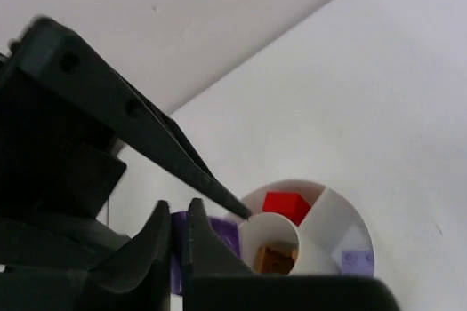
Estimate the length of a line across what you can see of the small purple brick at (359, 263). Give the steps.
True size: about 2.6 cm
Opposite edges: (342, 263), (374, 263)
Size in the image = 374 - 342 = 32 px
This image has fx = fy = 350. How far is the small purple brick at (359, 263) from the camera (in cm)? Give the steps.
Distance = focal length * true size / size in the image = 350 * 2.6 / 32 = 28.4 cm
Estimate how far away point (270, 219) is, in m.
0.282
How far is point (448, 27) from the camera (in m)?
0.396
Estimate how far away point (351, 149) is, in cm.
39.3
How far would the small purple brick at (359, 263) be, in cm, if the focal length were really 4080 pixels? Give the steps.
Distance = focal length * true size / size in the image = 4080 * 2.6 / 32 = 331.5 cm
